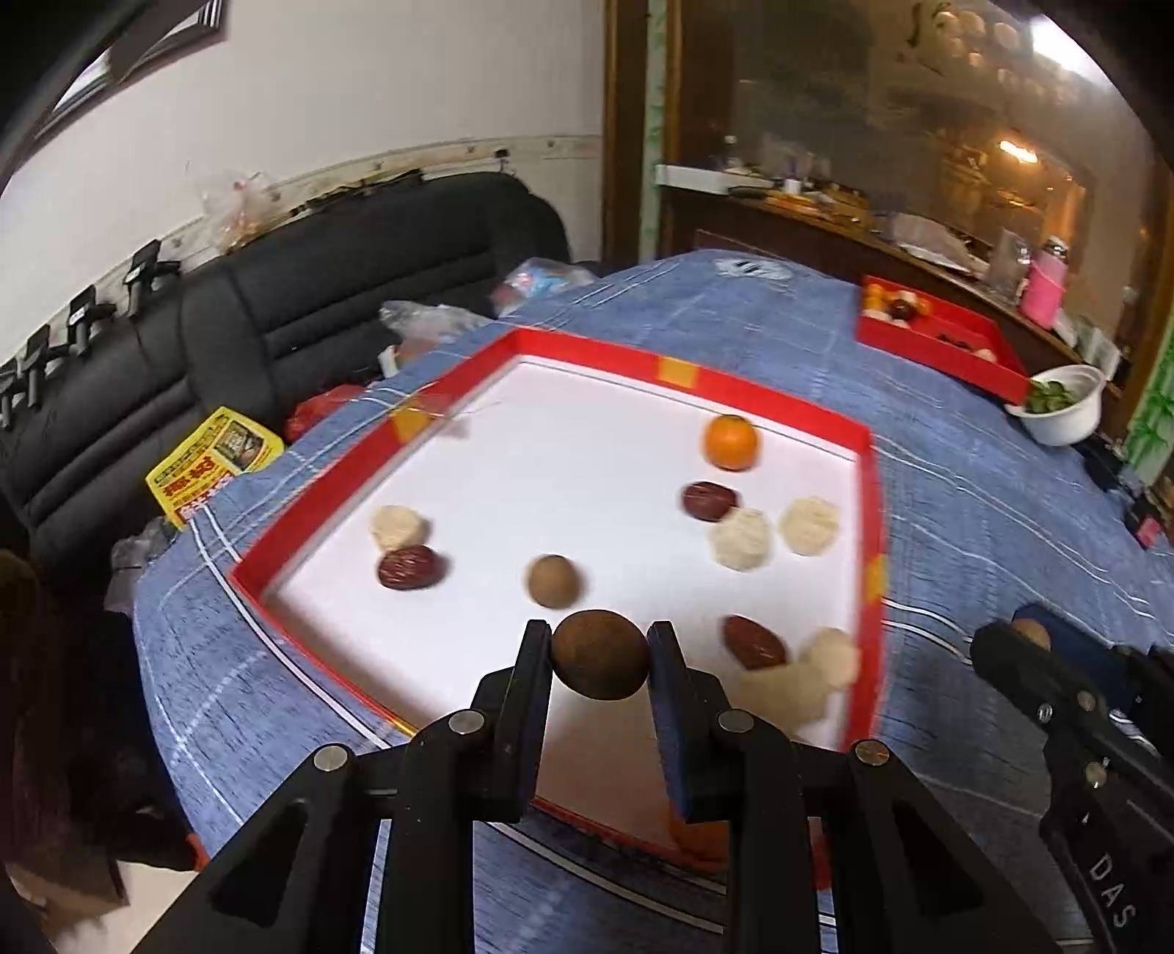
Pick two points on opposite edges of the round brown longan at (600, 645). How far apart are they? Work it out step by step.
True size ≈ 2.3 cm
Opposite edges: (600, 610), (600, 700)
Size in pixels = 700 - 610 = 90 px
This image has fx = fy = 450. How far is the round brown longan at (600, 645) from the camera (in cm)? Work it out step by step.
Distance = focal length * true size / size in pixels = 450 * 2.3 / 90 = 11.5 cm
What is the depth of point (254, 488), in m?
0.221
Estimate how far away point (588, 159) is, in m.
1.230
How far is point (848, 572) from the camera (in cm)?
20.0
